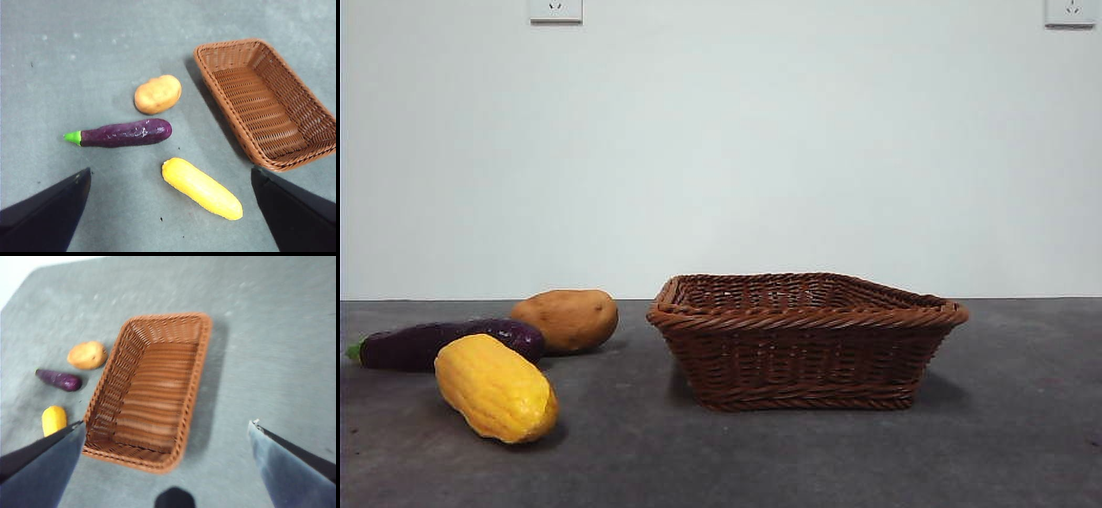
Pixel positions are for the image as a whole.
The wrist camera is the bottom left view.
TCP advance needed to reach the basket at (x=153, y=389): 0.313 meters
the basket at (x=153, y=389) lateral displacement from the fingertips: 0.037 meters to the left
